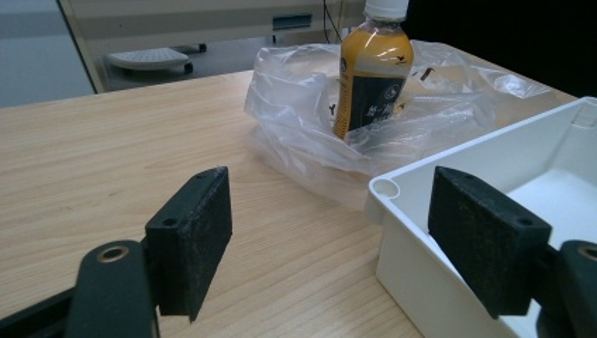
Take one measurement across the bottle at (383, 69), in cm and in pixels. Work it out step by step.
Actual size ≈ 5.5 cm
Opposite edges: (339, 66), (409, 72)
Apparent size = √((409 - 339)² + (72 - 66)²) = 70 px
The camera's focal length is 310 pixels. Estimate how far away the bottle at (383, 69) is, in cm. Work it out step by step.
Depth = focal length · actual size / apparent size = 310 · 5.5 / 70 = 24.4 cm
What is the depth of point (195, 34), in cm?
132.0
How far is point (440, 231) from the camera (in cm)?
9.6
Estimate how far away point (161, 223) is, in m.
0.068
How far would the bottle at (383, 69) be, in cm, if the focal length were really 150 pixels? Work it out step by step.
Depth = focal length · actual size / apparent size = 150 · 5.5 / 70 = 11.8 cm
